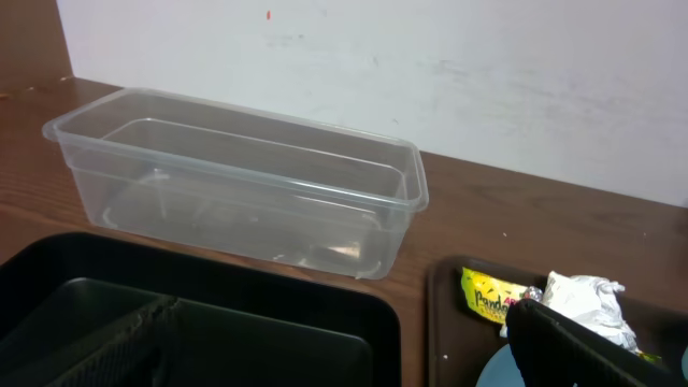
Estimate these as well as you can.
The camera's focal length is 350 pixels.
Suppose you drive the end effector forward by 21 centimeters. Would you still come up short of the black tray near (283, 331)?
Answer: Nope
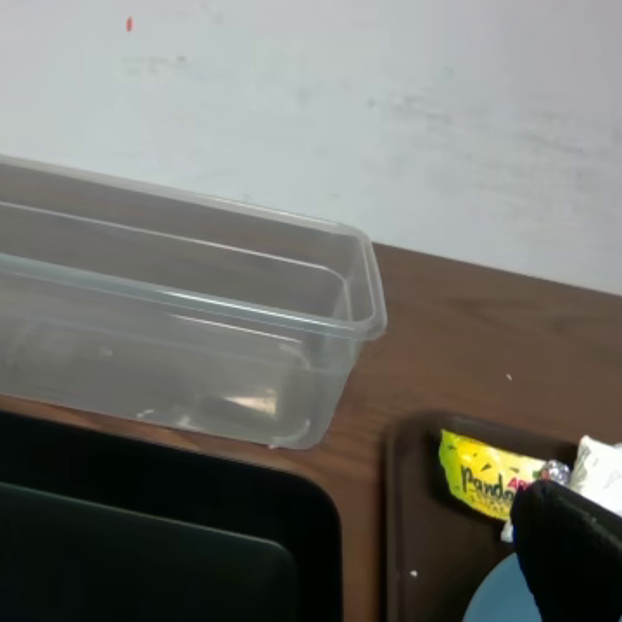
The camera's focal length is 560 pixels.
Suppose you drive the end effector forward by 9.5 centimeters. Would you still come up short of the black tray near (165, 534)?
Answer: Yep
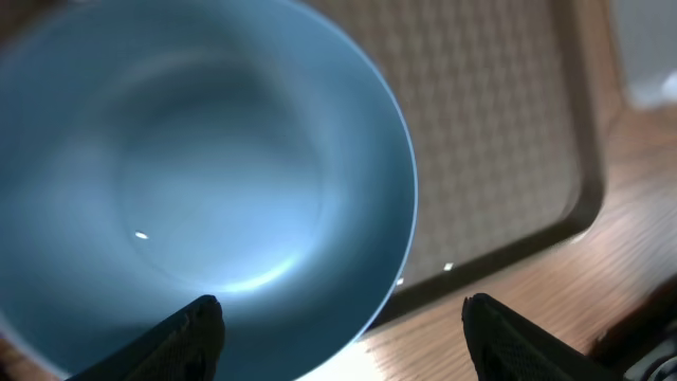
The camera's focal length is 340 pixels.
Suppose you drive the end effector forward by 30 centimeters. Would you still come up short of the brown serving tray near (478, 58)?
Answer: Nope
